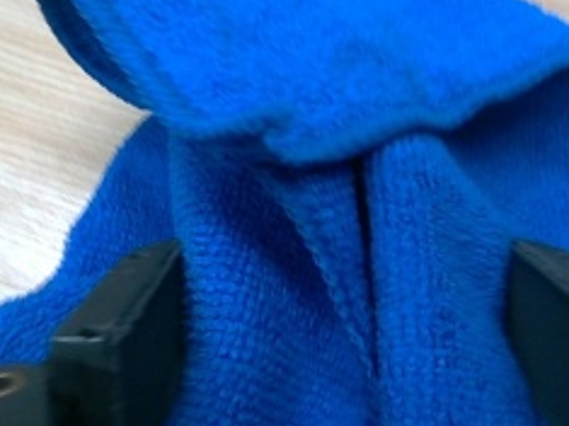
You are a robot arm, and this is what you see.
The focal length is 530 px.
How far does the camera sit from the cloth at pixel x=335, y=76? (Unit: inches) Approximately 3.8 in
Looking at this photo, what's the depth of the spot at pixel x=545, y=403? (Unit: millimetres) Approximately 76 mm
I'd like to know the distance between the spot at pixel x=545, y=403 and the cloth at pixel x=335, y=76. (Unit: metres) Approximately 0.064 m
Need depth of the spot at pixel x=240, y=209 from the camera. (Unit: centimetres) Approximately 9.5 cm
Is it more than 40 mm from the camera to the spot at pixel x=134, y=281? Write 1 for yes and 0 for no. 1
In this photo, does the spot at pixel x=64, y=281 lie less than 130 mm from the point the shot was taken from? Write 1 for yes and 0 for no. 1
